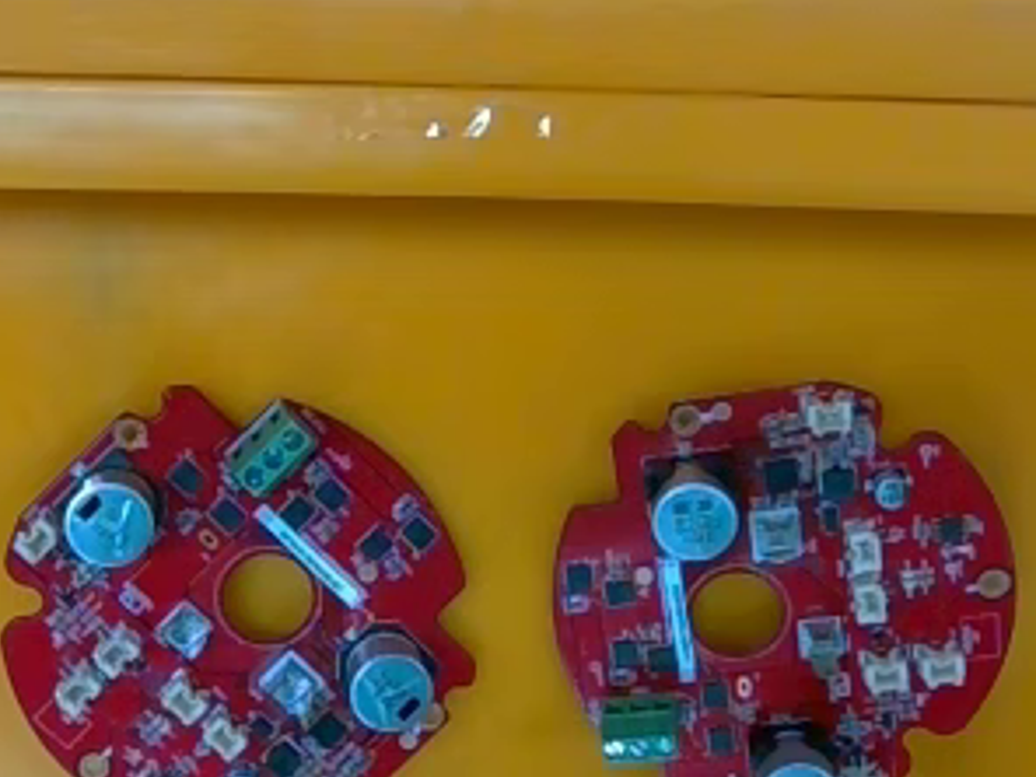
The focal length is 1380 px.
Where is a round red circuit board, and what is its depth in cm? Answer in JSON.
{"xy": [890, 596], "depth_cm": 27.2}
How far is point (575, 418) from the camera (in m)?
0.273
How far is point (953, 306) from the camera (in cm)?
26.7
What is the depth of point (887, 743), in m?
0.285
